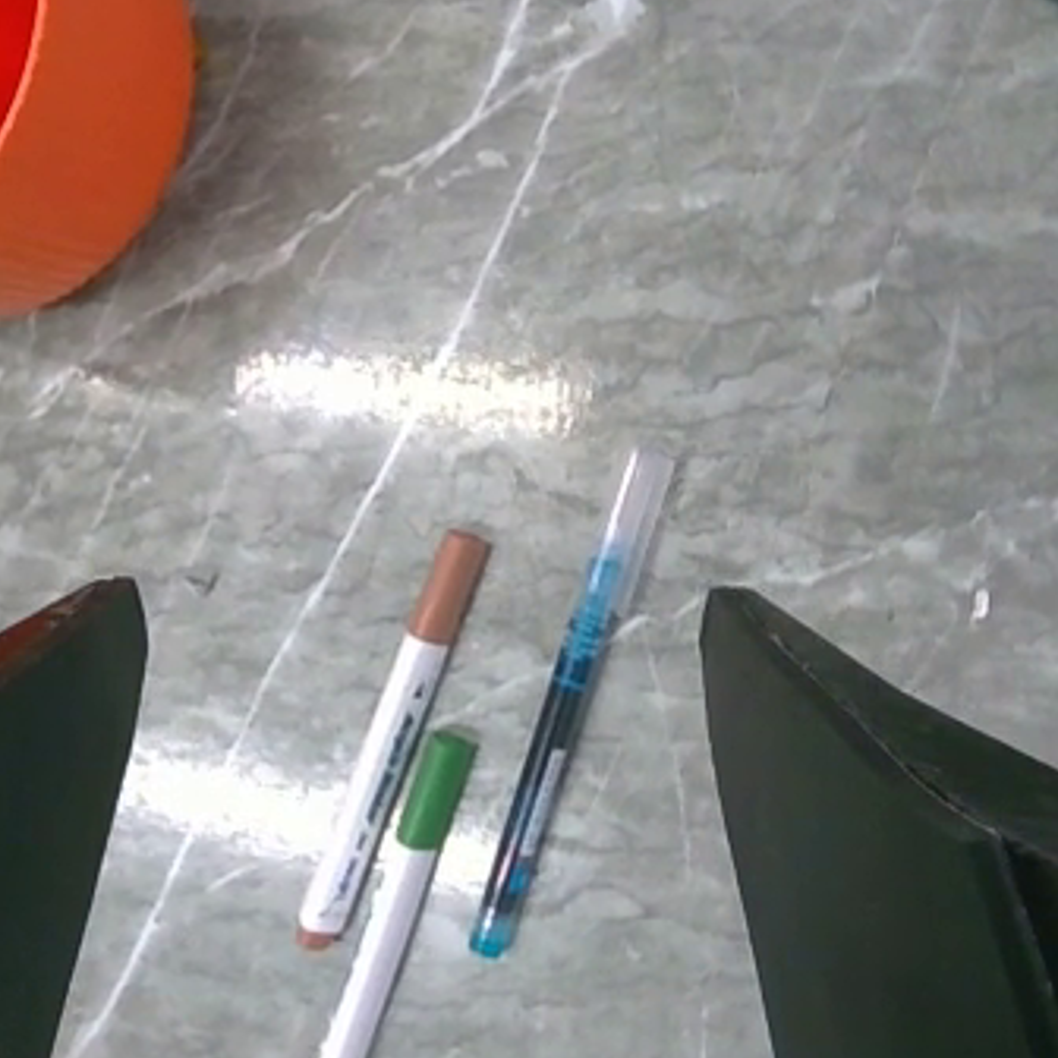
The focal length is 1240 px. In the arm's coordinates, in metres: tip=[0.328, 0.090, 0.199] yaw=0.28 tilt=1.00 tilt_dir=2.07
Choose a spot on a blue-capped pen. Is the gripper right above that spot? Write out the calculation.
Blue-capped pen: pixel (634, 514)
Going straight down, the gripper lands at: (669, 589)
Gap right in the image ≈ -0.008 m
Gap up in the image ≈ 0.020 m
Image right, in the arm's axes = (cos(yaw), sin(yaw)) = (cos(0.28), sin(0.28)) = (0.961, 0.276)
Image up, in the arm's axes = (-sin(yaw), cos(yaw)) = (-0.276, 0.961)
Move = gap right × image right + gap up × image up = -0.008 × (0.961, 0.276) + 0.020 × (-0.276, 0.961) = (-0.013, 0.017) m
New position = tip + move = (0.328, 0.090) + (-0.013, 0.017) = (0.315, 0.107) m
Length of the move = √((-0.013)² + 0.017²) = 0.021 m
Lined up (within 0.02 m)? 0.021 ≥ 0.02, so no
